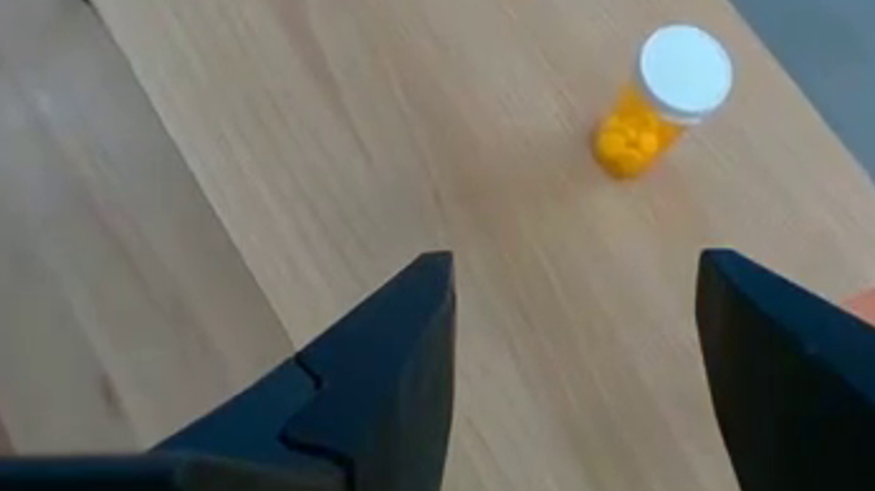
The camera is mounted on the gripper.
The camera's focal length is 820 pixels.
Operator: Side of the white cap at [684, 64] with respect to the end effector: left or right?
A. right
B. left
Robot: A.
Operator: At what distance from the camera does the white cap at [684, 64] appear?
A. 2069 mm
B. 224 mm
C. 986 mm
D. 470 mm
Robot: B.
